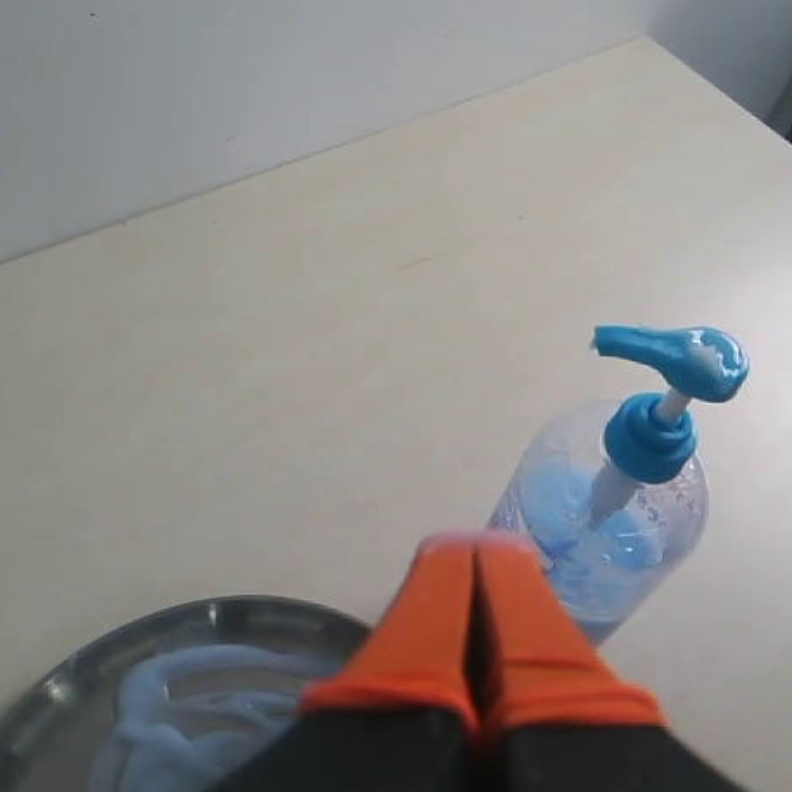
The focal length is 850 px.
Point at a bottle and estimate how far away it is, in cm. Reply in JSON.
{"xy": [607, 485], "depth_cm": 36.0}
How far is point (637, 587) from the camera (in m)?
0.375
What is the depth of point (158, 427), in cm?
53.0
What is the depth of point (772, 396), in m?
0.664
